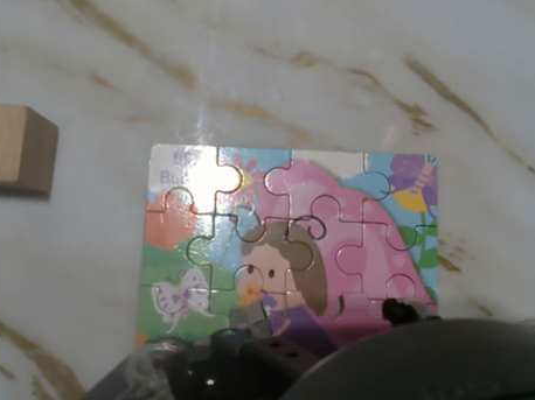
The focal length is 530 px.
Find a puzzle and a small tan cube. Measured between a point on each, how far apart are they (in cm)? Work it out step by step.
Puzzle: at (289, 230), depth ≈ 21.7 cm
Small tan cube: at (4, 137), depth ≈ 20.0 cm
Gap across the image ≈ 11.5 cm
Depth gap = 21.7 − 20.0 = 1.7 cm
Total distance = √(gap across the image² + depth gap²) = √(11.5² + 1.7²) = 11.6 cm
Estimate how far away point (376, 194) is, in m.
0.22
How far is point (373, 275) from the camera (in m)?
0.21
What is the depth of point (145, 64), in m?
0.23
